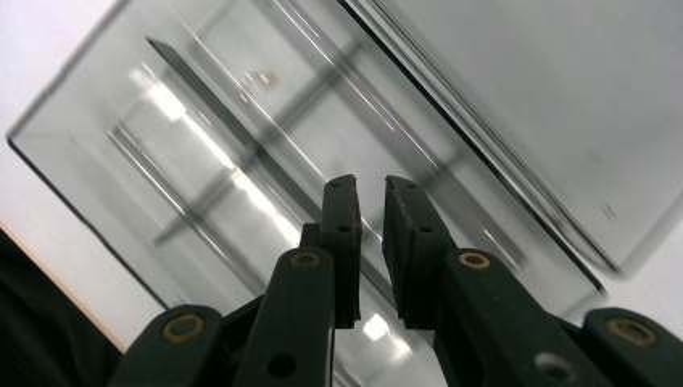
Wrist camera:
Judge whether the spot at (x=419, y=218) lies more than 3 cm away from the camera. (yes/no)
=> Yes.
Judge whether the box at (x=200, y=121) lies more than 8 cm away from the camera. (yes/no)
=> Yes.
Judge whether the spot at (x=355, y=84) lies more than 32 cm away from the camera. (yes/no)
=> No.
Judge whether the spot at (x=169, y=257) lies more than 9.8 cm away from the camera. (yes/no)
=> Yes.
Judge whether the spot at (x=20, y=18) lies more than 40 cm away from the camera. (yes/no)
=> No.
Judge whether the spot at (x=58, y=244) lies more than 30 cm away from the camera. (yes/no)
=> No.
